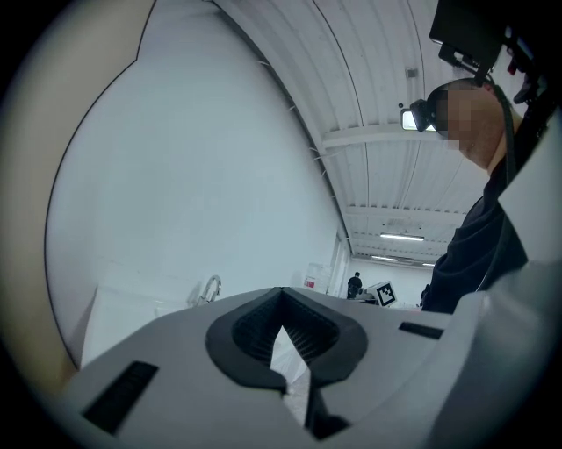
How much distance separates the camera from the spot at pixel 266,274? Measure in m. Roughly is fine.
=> 1.15
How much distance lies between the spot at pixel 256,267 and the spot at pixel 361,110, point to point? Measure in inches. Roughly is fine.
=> 79
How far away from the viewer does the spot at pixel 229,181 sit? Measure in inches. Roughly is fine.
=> 31
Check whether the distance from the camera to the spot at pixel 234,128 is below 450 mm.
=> No
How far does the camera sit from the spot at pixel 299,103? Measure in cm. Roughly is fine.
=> 112
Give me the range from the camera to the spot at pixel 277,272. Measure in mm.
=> 1291
